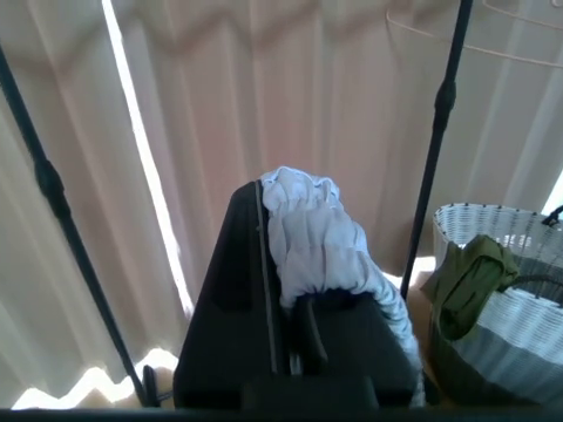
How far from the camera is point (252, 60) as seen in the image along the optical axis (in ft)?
2.622

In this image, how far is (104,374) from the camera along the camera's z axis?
3.672 ft

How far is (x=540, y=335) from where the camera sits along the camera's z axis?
2.737 ft

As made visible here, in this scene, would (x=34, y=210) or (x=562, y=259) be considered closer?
(x=34, y=210)

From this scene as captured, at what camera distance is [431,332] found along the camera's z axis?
3.777 feet

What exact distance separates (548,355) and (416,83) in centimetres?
66.7

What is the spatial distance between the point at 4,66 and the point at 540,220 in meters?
1.175

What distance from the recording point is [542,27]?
1045 mm

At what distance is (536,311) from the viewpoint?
0.813m

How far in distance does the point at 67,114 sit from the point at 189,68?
25.5 cm

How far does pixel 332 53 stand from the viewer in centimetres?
86.3

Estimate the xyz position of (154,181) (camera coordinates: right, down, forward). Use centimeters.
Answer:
(-27.5, -6.5, 79.5)

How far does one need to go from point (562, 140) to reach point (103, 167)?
143.0 cm

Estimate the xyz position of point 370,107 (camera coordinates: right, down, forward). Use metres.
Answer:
(0.215, -0.258, 0.970)

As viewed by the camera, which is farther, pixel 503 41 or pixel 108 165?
pixel 503 41

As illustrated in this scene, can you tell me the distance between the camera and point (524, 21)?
1.012 m

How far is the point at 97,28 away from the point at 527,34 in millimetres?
1035

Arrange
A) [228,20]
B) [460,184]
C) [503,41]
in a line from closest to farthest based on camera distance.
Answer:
[228,20] < [503,41] < [460,184]

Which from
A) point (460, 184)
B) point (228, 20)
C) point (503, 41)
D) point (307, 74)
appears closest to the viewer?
point (228, 20)

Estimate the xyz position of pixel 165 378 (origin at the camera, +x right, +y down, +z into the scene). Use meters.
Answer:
(-0.360, 0.519, 1.148)

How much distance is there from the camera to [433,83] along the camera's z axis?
1.000m

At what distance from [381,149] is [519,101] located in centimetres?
45.7

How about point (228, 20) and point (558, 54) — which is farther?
point (558, 54)
